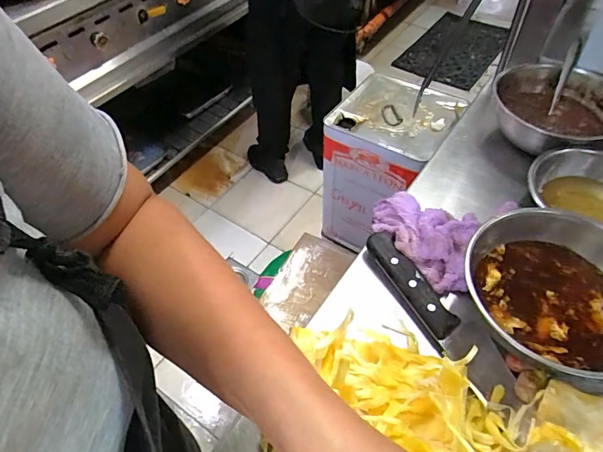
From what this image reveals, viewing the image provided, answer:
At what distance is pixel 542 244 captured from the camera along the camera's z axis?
443mm

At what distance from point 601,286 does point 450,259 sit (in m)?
0.143

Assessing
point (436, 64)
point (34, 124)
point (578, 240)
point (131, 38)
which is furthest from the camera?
point (436, 64)

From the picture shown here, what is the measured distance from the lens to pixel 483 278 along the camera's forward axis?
0.427 m

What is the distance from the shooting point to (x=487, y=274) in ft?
1.411

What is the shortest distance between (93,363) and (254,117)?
1632mm

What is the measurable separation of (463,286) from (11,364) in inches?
15.63

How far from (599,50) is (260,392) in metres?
0.742

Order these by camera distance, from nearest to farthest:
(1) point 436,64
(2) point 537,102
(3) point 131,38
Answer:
(2) point 537,102
(3) point 131,38
(1) point 436,64

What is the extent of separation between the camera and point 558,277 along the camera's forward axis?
0.422m

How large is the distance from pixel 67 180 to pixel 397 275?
1.064ft

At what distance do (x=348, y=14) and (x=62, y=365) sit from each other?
1.178 m

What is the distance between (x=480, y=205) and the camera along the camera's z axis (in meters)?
0.532

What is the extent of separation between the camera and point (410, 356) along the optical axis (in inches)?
15.13

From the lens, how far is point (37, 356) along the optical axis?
0.551 ft

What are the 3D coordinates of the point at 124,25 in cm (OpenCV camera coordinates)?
(-47.1, -53.2, 111.6)

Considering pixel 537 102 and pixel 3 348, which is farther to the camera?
pixel 537 102

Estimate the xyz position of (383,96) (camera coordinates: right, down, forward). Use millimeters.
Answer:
(179, -282, 914)

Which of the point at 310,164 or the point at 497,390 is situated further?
the point at 310,164

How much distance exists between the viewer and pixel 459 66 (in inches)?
83.06

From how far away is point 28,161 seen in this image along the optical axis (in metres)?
0.205

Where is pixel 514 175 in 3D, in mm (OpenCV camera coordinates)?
(283, -67, 558)

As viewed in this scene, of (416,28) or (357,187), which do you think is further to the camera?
(416,28)
